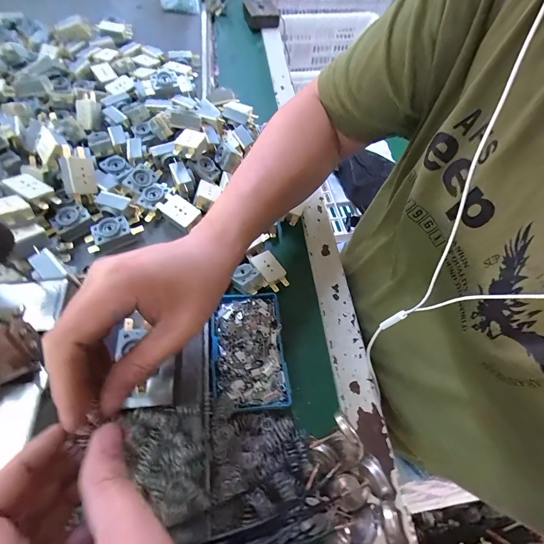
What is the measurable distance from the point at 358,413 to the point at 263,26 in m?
0.788

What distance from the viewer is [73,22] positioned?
452mm

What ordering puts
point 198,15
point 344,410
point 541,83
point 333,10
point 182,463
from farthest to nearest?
point 333,10 > point 198,15 > point 344,410 > point 182,463 > point 541,83

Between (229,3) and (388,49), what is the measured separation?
27.70 inches

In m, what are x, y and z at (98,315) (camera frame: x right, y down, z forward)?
(-0.086, 0.021, 0.149)

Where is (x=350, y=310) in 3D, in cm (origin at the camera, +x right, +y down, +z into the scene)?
(9.0, 4.4, 34.7)

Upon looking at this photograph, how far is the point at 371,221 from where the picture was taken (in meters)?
0.402

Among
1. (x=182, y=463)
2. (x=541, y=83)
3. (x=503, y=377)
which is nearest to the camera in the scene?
(x=541, y=83)

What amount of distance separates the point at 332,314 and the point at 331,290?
0.030 metres

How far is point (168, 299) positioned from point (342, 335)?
0.712ft

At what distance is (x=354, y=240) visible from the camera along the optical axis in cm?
42.9

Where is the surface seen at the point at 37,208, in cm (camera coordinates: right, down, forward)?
(-24.1, -6.5, 30.9)

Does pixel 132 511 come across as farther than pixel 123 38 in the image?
No

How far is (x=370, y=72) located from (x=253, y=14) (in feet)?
1.961

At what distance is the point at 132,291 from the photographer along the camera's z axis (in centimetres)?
15.9

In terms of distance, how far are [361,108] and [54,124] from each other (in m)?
0.336

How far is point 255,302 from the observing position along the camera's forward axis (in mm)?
319

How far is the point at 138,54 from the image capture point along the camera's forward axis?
0.467 m

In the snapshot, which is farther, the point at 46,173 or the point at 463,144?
the point at 46,173

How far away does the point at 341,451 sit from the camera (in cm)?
24.5

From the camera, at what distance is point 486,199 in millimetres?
210

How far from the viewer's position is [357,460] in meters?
0.243

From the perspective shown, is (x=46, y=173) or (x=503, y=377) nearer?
(x=503, y=377)
